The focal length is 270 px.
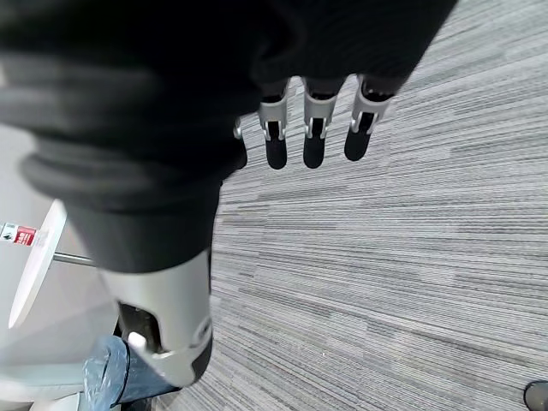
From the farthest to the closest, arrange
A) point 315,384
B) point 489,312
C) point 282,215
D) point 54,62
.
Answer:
1. point 282,215
2. point 315,384
3. point 489,312
4. point 54,62

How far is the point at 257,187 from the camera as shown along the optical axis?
1098 mm

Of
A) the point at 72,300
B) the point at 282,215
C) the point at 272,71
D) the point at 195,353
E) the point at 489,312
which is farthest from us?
the point at 72,300

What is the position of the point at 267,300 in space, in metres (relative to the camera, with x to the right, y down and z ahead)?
(0.022, 0.276, 0.886)

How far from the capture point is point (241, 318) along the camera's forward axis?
94.9 centimetres

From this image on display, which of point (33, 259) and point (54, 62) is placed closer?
point (54, 62)

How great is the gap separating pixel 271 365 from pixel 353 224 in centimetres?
48.6

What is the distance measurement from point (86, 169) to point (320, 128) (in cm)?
12.8

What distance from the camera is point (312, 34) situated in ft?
0.17

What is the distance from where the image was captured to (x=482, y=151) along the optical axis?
0.57 m

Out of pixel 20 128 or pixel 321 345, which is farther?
pixel 321 345

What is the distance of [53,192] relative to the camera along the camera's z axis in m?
0.05

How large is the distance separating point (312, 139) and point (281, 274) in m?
0.76

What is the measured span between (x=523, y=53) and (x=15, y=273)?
2039mm

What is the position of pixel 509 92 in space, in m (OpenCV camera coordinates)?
(0.531, -0.266, 0.562)

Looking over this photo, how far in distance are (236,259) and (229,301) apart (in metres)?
0.16

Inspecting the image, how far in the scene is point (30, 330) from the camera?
1351 mm

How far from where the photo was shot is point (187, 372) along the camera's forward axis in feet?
0.30

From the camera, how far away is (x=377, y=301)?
645 millimetres

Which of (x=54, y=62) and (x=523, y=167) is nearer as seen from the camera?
(x=54, y=62)

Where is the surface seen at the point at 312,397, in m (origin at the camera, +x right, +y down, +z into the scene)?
(0.132, 0.466, 0.688)

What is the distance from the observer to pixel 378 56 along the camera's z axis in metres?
0.06

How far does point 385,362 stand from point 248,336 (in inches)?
17.54
